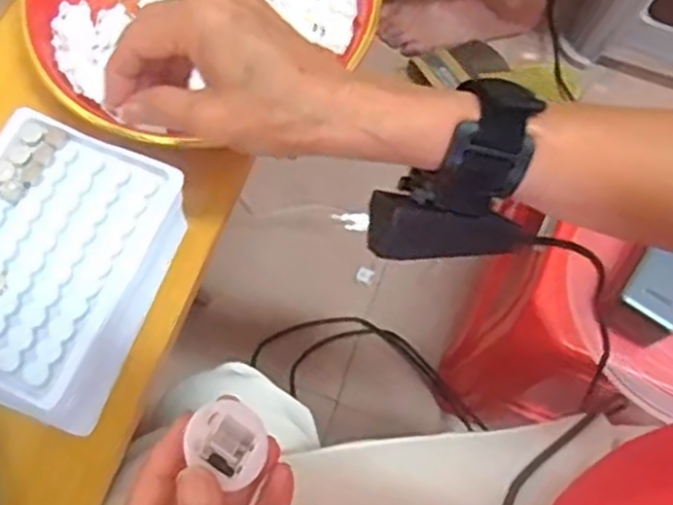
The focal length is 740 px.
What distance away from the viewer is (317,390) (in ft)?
2.933

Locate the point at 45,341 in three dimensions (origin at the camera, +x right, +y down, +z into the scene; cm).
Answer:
(-13.5, 4.1, 33.7)

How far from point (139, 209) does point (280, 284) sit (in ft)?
1.818

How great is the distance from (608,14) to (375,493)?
812 mm

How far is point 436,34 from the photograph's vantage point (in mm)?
1063

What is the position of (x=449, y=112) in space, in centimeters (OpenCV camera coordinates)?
(4.8, -6.0, 32.2)

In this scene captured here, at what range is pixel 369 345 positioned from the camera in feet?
3.029

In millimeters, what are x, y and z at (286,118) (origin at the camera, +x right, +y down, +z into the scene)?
(-21, -57, 314)

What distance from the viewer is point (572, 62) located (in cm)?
107.0

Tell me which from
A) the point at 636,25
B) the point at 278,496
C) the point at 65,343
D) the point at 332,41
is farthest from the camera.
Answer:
the point at 636,25

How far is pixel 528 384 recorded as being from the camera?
2.572ft

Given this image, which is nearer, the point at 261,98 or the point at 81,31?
the point at 261,98

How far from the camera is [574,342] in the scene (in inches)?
26.08

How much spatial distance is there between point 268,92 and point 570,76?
0.847 m

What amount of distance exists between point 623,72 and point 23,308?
3.111 ft

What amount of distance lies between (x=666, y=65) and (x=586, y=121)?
806 millimetres

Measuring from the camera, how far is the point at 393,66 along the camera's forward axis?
3.518 feet

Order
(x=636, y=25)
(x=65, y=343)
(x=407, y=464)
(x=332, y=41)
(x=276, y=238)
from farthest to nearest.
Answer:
(x=636, y=25) > (x=276, y=238) > (x=332, y=41) > (x=407, y=464) > (x=65, y=343)

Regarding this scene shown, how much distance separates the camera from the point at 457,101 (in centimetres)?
33.0

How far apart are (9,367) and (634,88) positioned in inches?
37.95

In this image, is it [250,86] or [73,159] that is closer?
[250,86]

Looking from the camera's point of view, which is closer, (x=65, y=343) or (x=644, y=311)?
(x=65, y=343)

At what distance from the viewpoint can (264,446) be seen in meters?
0.289
